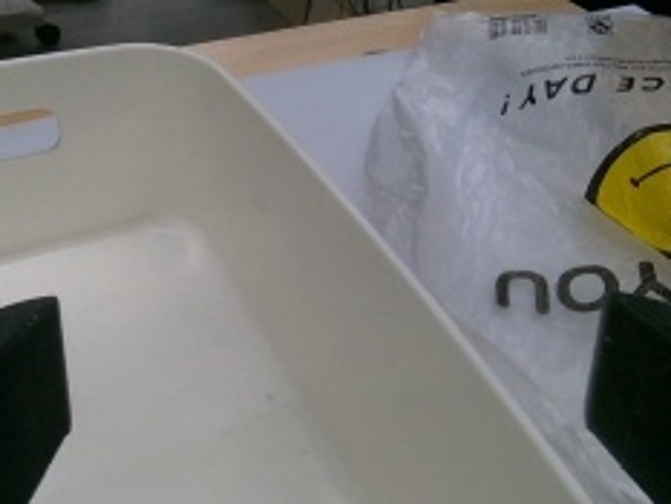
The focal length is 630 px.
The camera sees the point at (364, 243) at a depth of 0.192 m.
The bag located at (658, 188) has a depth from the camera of 0.351 m.
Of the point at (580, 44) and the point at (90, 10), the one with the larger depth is the point at (90, 10).
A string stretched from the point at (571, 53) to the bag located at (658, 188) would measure 0.114 m.
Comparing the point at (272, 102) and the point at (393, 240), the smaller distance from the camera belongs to the point at (393, 240).
